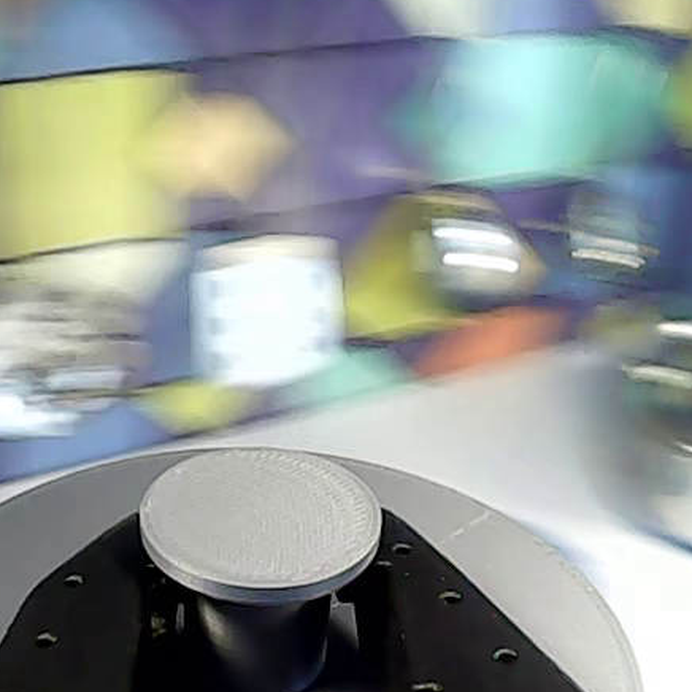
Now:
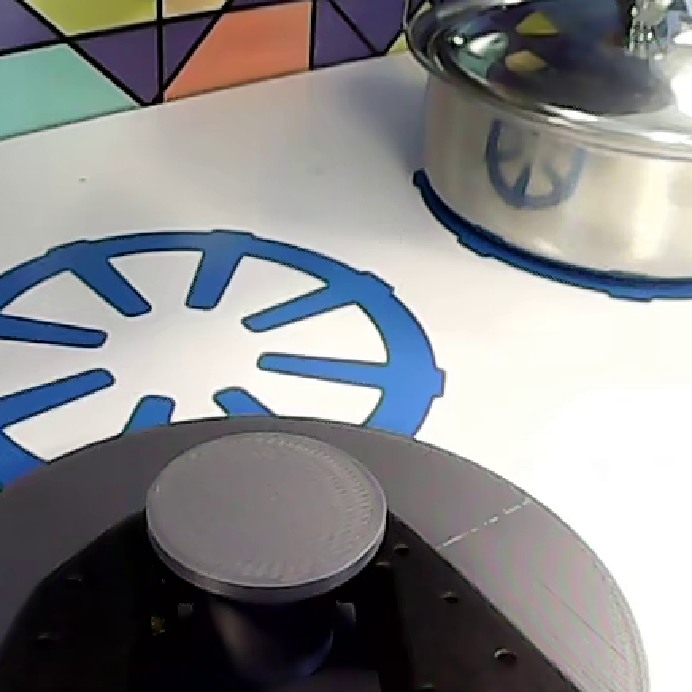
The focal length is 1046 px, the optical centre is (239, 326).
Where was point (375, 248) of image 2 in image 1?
[581, 540]
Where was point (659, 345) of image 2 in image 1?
out of view
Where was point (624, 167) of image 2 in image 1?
out of view
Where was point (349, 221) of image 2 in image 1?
[562, 513]
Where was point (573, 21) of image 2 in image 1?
out of view
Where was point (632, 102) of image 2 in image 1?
out of view
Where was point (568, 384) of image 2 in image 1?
out of view
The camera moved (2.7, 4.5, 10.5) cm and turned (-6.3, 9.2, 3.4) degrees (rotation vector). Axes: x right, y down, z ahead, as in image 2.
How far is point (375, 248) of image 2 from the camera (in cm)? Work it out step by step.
Same point in image 1: (581, 540)
Lens distortion: too large to triangulate
Estimated depth ~ 24.9 cm
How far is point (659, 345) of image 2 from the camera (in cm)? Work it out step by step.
Same point in image 1: out of view, so can't triangulate
Estimated depth ~ 21.3 cm
